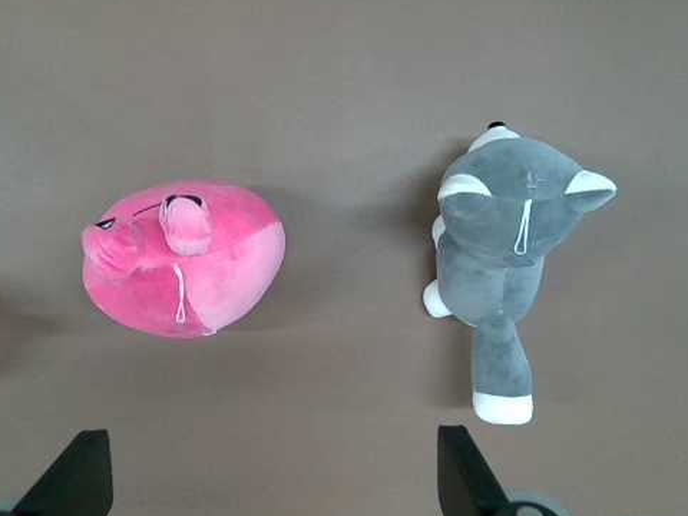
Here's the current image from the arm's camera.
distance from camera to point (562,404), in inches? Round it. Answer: 25 inches
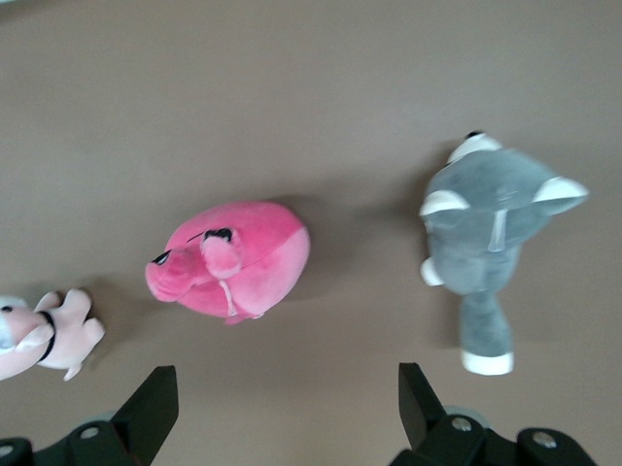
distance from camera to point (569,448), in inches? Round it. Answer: 4 inches
